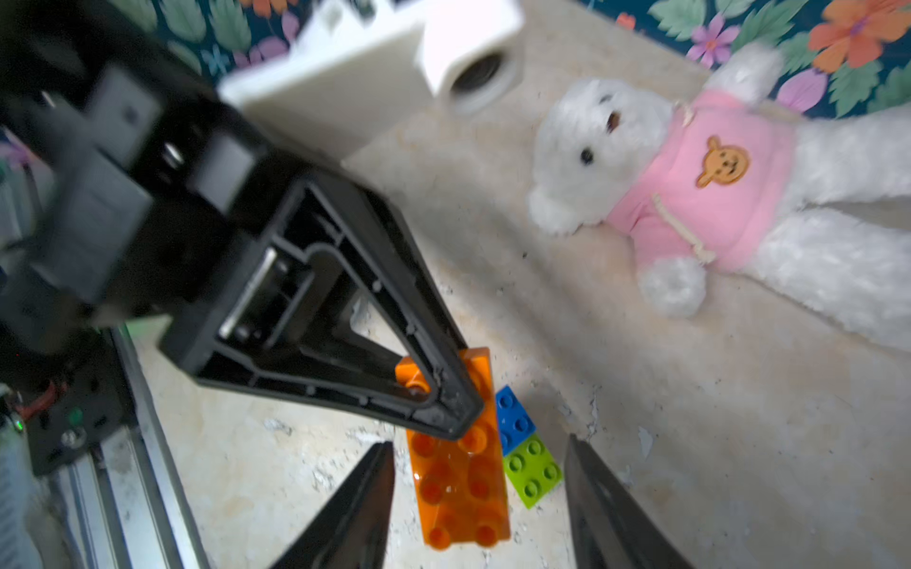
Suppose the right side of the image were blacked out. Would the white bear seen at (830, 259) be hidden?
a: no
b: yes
b
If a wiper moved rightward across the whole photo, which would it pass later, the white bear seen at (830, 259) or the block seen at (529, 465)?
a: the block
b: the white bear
b
